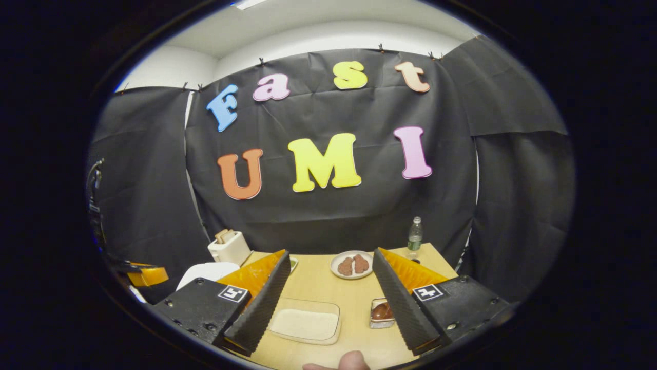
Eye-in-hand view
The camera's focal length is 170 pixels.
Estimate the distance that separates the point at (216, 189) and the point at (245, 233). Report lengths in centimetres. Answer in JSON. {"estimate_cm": 35.5}
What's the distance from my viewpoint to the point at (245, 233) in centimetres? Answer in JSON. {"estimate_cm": 89.0}
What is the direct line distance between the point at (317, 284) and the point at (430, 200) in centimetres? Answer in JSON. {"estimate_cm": 75.3}
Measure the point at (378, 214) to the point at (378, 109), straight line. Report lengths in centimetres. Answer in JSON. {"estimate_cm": 65.8}
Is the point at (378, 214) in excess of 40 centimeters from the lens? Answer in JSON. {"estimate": true}
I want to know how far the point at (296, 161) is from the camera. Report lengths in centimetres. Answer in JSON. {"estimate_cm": 86.5}
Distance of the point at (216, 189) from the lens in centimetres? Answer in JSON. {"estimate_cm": 86.0}
